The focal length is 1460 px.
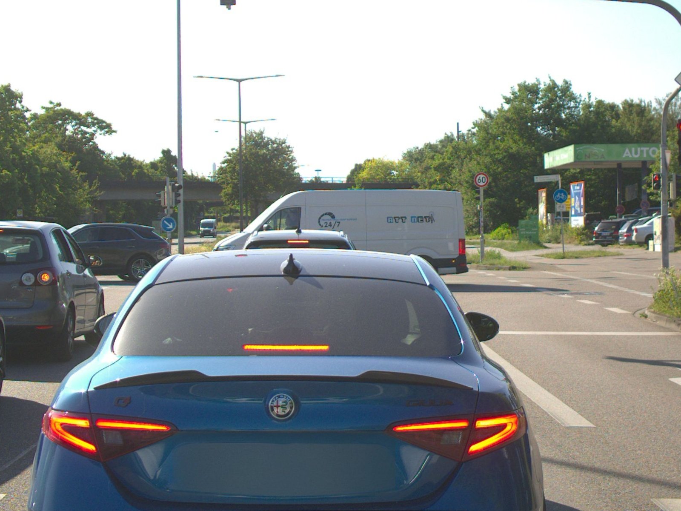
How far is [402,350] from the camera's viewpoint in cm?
505

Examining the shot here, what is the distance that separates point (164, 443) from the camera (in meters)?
4.61

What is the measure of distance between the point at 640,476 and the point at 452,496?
185 inches

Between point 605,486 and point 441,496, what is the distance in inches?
170

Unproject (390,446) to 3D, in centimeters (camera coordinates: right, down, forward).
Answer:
(16, 60, 464)

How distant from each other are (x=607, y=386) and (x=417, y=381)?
9.85 meters

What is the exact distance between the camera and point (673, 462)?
31.9 feet

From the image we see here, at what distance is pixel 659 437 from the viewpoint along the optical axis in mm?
10837

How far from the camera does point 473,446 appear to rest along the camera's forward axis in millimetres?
4650

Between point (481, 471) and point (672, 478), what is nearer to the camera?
point (481, 471)

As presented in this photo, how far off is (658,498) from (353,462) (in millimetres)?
4209

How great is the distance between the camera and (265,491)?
459cm

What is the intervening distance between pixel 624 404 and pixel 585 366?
341 cm

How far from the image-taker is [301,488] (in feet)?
15.2

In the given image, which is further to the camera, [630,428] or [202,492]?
[630,428]

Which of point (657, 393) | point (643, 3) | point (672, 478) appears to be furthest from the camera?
point (643, 3)

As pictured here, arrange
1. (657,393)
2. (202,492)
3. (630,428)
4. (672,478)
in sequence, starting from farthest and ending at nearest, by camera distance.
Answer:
(657,393) → (630,428) → (672,478) → (202,492)

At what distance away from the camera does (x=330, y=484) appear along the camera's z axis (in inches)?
181

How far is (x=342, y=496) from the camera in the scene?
4610 millimetres

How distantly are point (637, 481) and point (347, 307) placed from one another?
4341 millimetres

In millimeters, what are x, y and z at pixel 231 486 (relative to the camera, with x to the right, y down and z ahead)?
(-343, 722, 4599)

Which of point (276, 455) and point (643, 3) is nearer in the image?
point (276, 455)

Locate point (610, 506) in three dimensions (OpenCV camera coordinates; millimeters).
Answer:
(1485, 1370, 8028)
